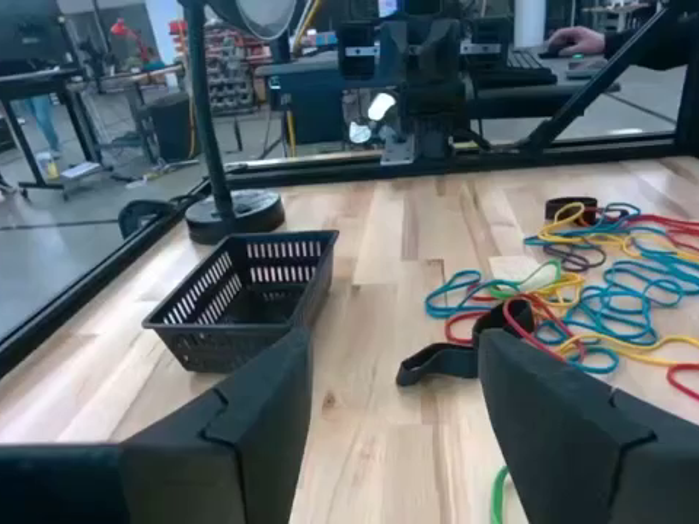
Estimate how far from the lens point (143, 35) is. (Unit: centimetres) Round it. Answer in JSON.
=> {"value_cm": 354}
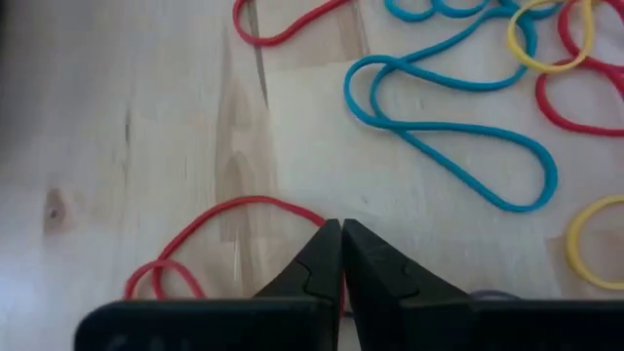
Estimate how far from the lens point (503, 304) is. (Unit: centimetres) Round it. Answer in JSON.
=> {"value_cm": 3}
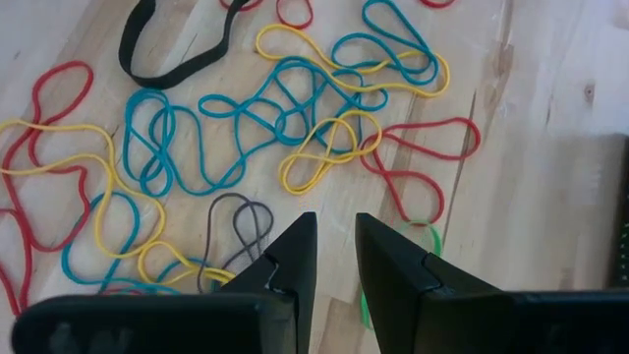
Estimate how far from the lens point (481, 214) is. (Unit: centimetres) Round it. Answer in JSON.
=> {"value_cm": 21}
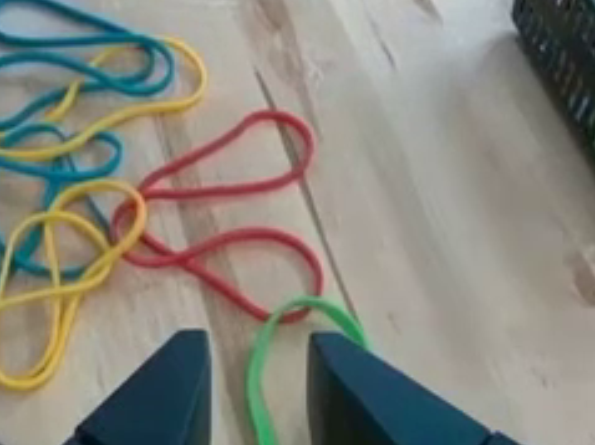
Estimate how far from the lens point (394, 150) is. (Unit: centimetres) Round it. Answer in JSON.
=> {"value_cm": 30}
